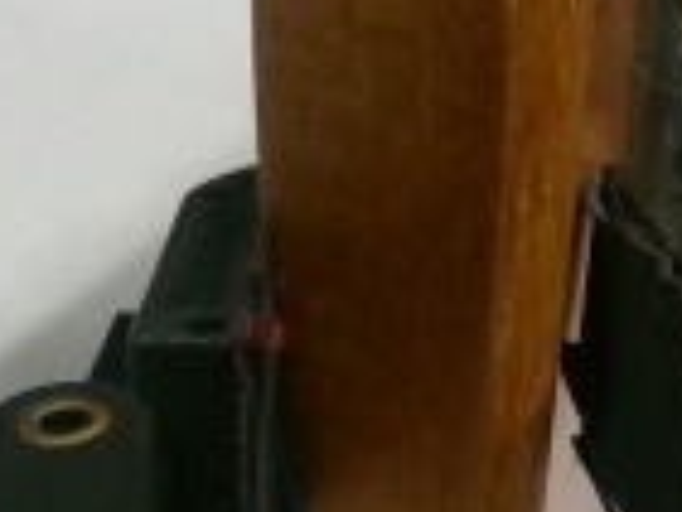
farther from lens, the surface at (x=31, y=248) or the surface at (x=41, y=427)	The surface at (x=31, y=248)
the surface at (x=539, y=456) z-depth	4 inches
the surface at (x=399, y=7) depth	3 inches
the surface at (x=341, y=359) depth estimate	3 inches
the surface at (x=403, y=132) depth (from camera)	3 inches
direct distance the surface at (x=399, y=7)–the surface at (x=341, y=359)	1 inch
the surface at (x=31, y=248) ↔ the surface at (x=539, y=456) distance	7 inches
